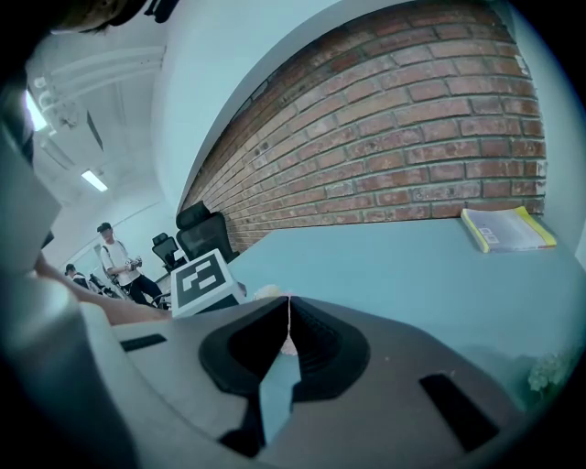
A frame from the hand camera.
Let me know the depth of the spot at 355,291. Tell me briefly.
In this image, the depth of the spot at 355,291 is roughly 25.7 cm.

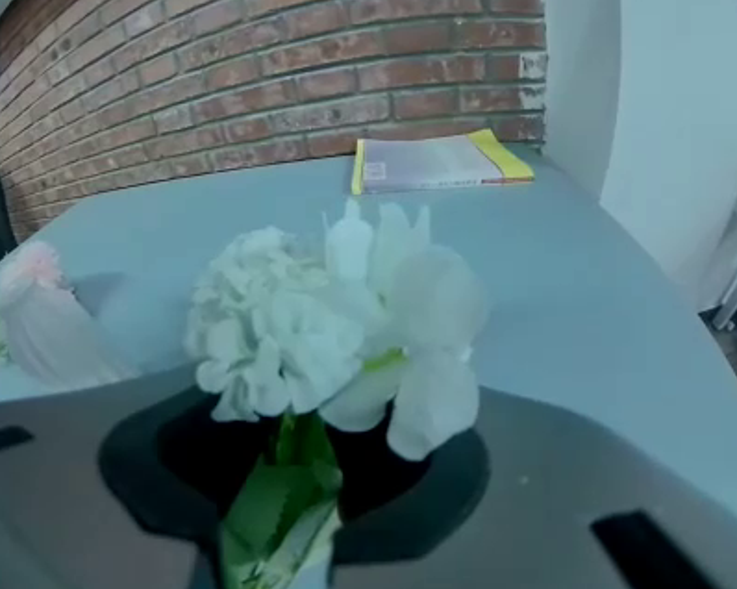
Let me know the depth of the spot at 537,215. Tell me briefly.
In this image, the depth of the spot at 537,215 is roughly 30.6 cm.

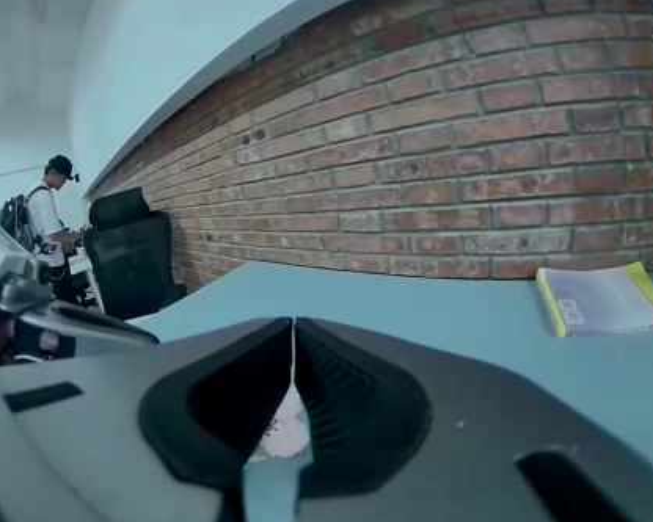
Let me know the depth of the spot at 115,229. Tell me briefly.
In this image, the depth of the spot at 115,229 is roughly 93.1 cm.

